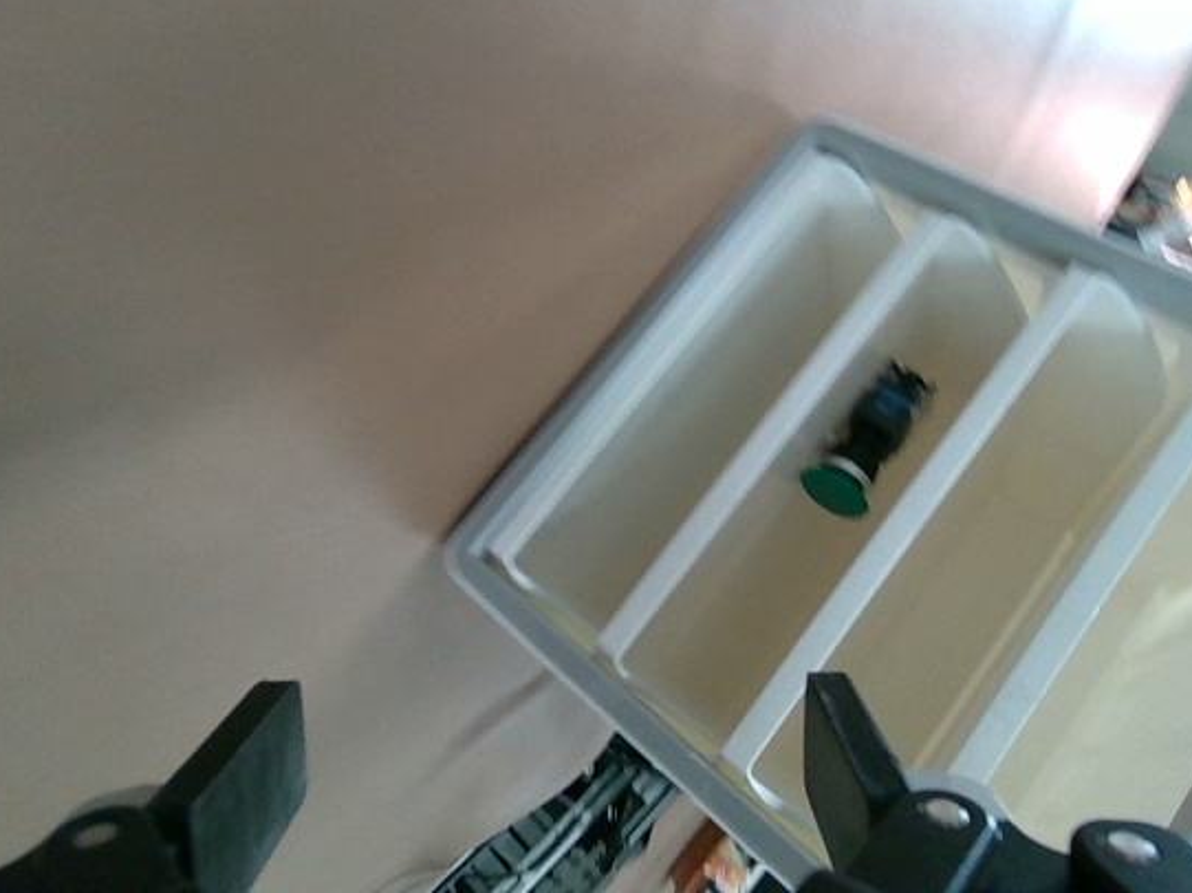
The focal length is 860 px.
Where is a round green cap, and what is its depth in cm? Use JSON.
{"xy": [838, 490], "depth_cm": 43.6}
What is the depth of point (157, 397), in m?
0.232
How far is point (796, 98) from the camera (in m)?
0.410
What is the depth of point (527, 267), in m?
0.324
